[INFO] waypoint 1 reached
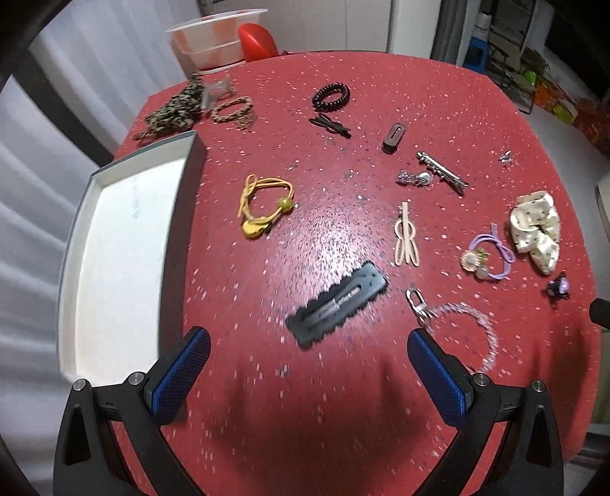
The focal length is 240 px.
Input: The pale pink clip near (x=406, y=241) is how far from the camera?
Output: 7.2 inches
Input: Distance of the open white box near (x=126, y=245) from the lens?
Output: 8.2 inches
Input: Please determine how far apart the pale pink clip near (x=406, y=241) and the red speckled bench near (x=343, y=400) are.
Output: 5.4 inches
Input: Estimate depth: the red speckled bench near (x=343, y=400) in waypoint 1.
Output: 6.0 inches
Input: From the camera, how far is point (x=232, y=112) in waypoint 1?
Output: 10.3 inches
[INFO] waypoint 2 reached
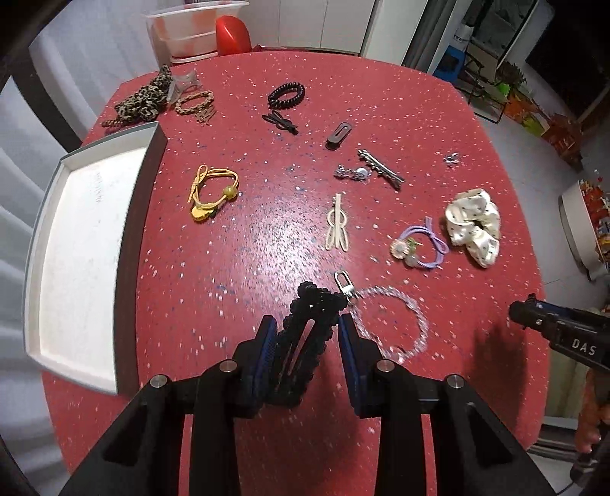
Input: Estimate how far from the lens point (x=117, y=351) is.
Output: 5.4 inches
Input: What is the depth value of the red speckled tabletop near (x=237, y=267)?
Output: 7.8 inches
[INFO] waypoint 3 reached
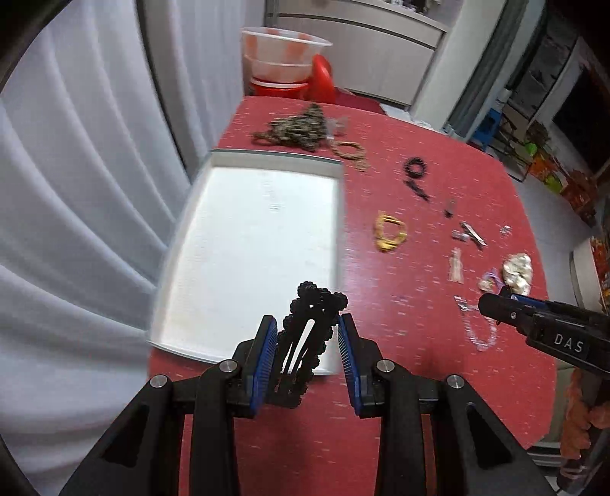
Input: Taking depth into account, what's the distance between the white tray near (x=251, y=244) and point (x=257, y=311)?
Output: 3.4 inches
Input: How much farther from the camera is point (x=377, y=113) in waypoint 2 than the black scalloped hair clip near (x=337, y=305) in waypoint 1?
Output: 4.1 inches
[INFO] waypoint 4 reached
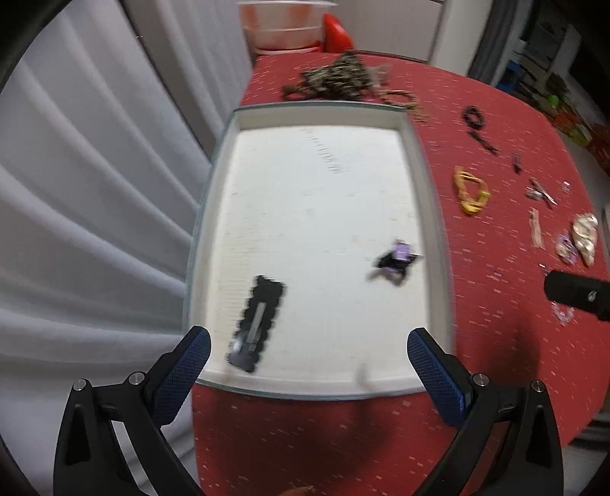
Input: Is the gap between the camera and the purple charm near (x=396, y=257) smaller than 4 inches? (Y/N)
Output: N
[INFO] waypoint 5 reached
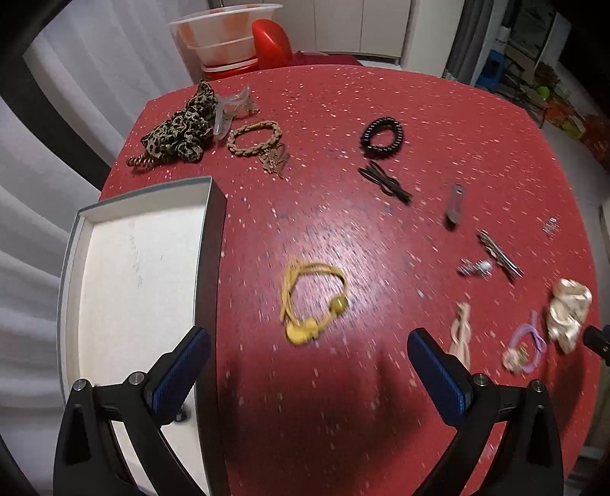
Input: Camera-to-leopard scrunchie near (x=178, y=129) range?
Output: 8.0 inches
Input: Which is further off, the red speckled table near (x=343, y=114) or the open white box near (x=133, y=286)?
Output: the red speckled table
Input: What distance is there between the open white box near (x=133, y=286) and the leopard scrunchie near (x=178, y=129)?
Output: 6.8 inches
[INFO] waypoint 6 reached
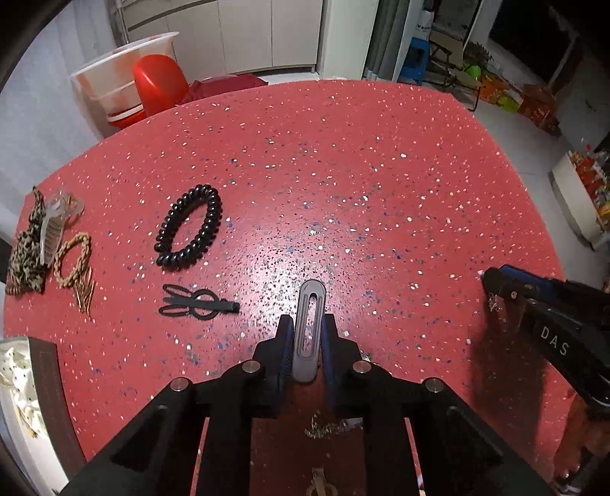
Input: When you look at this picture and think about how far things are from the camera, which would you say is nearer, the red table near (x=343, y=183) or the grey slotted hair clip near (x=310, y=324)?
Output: the grey slotted hair clip
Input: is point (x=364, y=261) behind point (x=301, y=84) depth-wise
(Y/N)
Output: N
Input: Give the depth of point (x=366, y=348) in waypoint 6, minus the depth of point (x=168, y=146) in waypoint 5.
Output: -2.8 inches
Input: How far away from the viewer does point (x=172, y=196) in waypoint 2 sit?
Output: 8.3 inches
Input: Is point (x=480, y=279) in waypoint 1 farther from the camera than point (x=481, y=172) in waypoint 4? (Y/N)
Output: N
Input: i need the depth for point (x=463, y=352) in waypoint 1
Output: 6.0 inches
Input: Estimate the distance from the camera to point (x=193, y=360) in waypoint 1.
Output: 3.5 inches
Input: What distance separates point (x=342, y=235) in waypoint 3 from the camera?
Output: 12.6 inches
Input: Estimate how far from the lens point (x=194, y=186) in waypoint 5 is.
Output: 6.9 inches
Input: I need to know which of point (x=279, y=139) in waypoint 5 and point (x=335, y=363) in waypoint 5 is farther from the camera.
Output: point (x=279, y=139) in waypoint 5
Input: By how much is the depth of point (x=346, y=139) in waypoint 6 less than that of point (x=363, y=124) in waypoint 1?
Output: 1.6 inches
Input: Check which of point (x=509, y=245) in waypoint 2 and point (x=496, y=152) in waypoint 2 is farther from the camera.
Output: point (x=496, y=152) in waypoint 2
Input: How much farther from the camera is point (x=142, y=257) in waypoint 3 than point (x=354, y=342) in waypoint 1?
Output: 10.6 inches
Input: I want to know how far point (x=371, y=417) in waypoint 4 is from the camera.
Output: 6.6 inches
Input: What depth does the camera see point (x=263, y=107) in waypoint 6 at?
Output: 8.1 inches
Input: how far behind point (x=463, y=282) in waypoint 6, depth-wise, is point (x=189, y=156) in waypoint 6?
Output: 1.1 inches
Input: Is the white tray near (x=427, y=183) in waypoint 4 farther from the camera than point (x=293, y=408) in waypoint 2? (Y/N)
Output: Y
